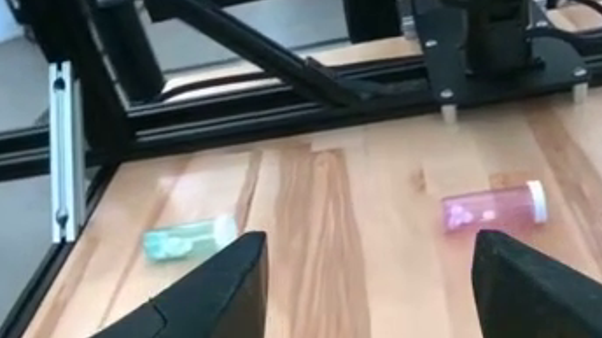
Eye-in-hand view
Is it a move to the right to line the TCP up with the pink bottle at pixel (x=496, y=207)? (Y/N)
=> Y
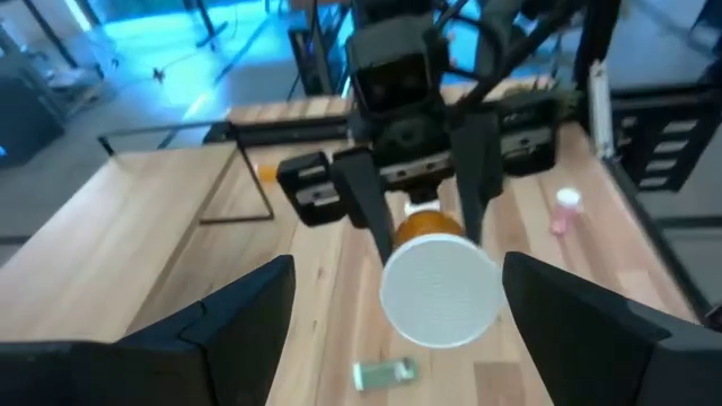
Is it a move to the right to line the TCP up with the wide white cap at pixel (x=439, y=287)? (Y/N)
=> Y
